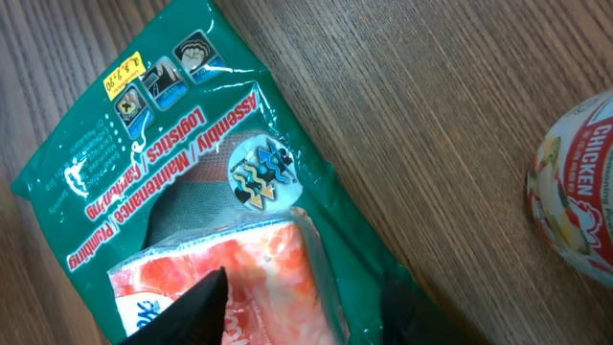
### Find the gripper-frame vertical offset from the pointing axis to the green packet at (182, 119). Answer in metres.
up by 0.04 metres

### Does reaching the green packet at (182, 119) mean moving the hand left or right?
left

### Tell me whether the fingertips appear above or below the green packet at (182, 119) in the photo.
below

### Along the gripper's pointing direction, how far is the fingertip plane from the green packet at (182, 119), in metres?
0.05 metres

